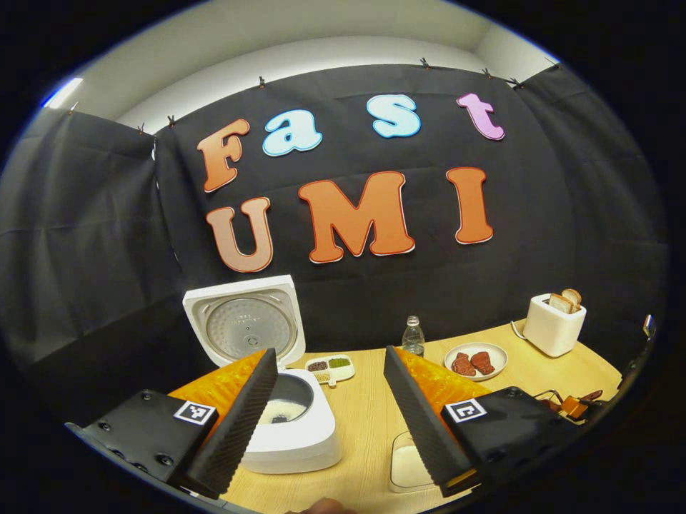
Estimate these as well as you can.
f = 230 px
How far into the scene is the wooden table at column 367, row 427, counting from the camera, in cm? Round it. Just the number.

39

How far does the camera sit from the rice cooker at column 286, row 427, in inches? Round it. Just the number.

10

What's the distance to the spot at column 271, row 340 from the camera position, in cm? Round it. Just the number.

46

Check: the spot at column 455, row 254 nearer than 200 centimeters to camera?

Yes

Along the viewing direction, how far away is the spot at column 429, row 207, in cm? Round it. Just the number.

69

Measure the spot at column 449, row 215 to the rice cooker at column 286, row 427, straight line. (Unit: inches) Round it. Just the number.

30

